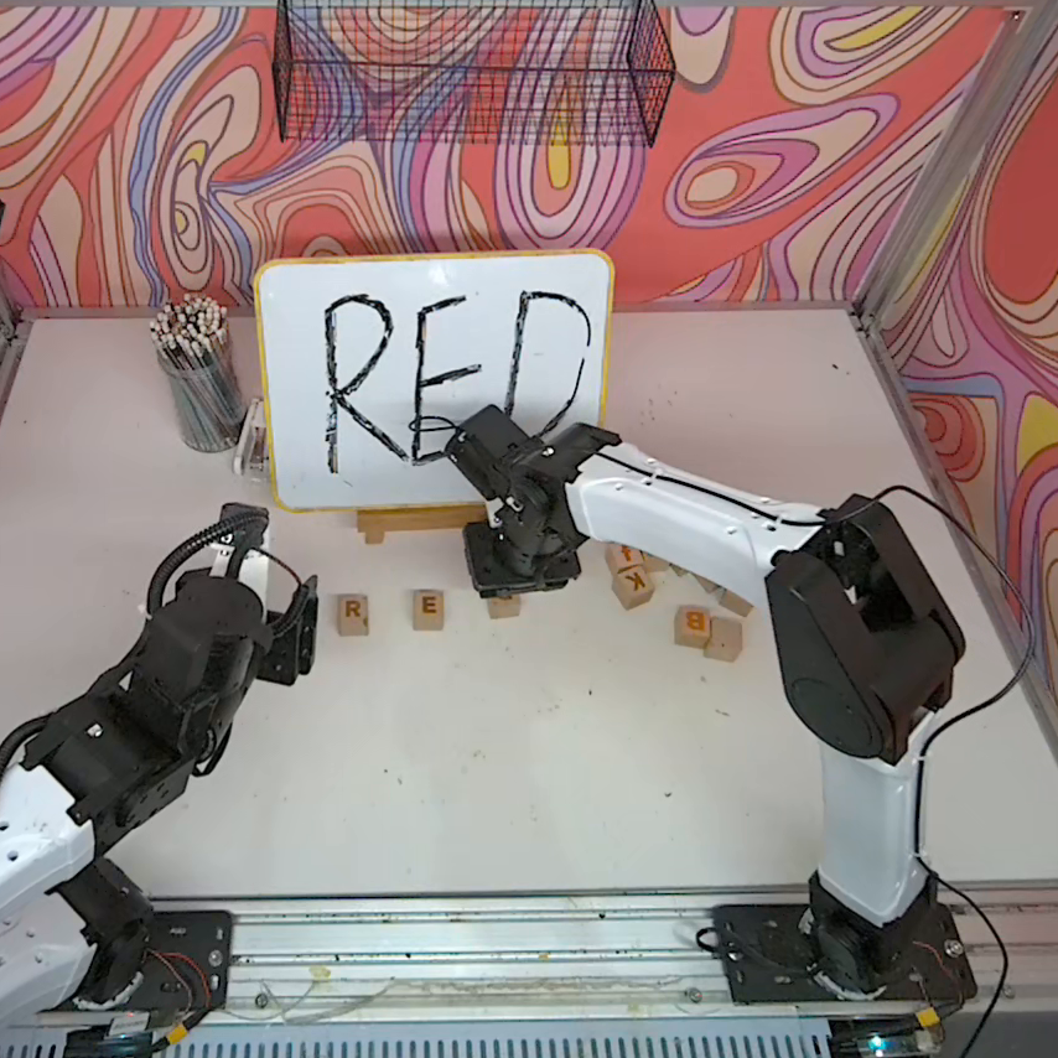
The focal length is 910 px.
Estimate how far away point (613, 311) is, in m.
0.891
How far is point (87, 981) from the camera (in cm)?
63.5
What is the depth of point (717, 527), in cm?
57.2
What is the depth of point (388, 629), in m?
0.936
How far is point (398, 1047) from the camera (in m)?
0.714
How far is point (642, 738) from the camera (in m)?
0.866
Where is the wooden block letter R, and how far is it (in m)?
(353, 615), 0.918 m
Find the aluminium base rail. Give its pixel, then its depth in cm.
(159, 995), 72.9 cm
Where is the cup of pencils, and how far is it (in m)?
(192, 338), 0.947 m
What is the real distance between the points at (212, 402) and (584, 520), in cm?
50.1
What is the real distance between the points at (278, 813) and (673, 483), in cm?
48.7
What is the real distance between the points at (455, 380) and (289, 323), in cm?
17.6
